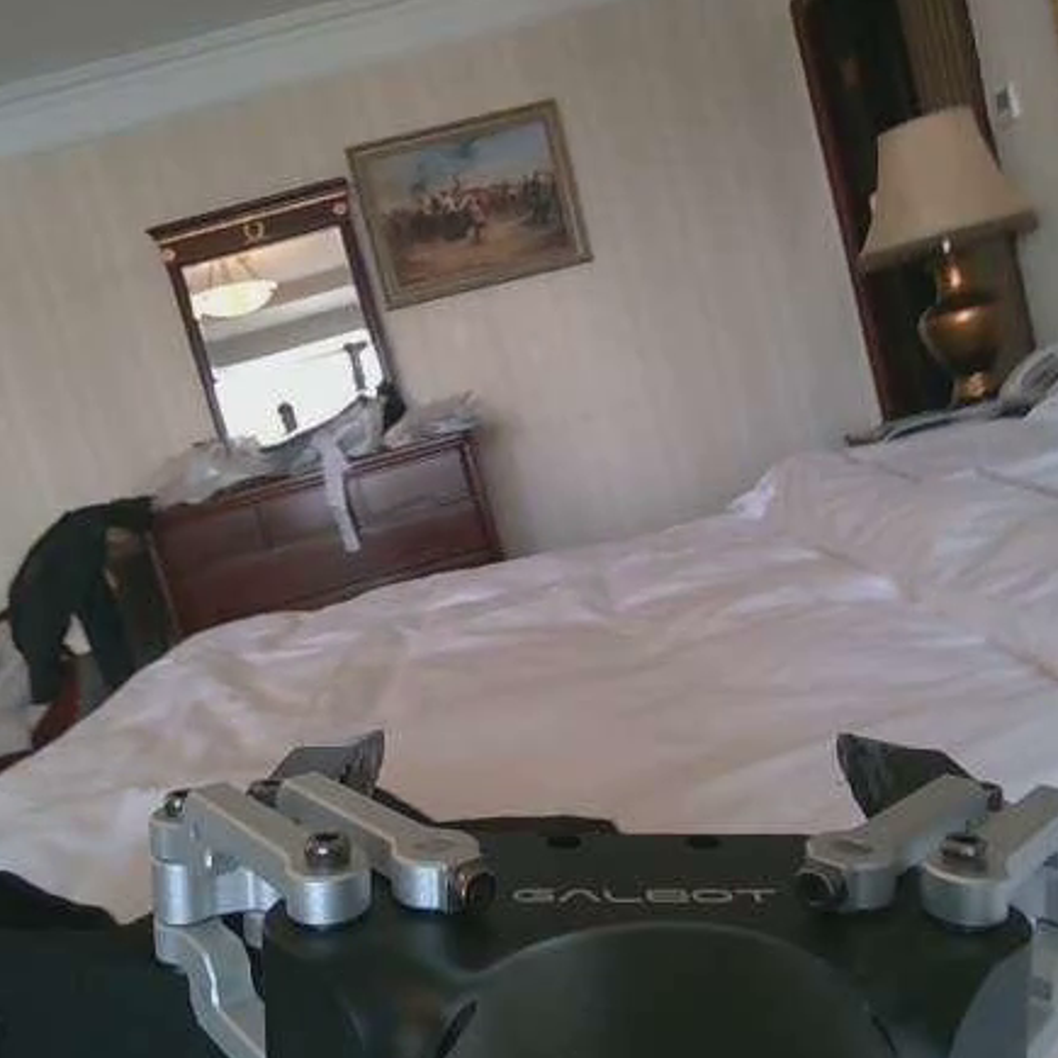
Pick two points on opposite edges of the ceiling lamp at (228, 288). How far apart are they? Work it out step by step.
True size ~ 26.8 cm
Edge pixels: (203, 288), (276, 288)
Size in pixels = 276 - 203 = 73 px
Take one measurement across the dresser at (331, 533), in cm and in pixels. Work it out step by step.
True size ~ 113.6 cm
Edge pixels: (161, 577), (484, 495)
Size in pixels = sqrt((484 - 161)**2 + (577 - 495)**2) = 333 px
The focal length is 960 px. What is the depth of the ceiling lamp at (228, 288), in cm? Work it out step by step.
Distance from the camera = focal length * true size / size in pixels = 960 * 26.8 / 73 = 352.4 cm
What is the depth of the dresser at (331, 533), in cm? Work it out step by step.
Distance from the camera = focal length * true size / size in pixels = 960 * 113.6 / 333 = 327.5 cm
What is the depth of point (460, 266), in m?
3.592
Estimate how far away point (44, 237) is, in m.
3.505
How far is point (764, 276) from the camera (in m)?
3.654
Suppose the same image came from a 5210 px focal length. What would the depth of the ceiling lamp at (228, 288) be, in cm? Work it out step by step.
Distance from the camera = focal length * true size / size in pixels = 5210 * 26.8 / 73 = 1912.7 cm
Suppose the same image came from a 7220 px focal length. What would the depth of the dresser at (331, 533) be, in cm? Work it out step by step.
Distance from the camera = focal length * true size / size in pixels = 7220 * 113.6 / 333 = 2463.0 cm
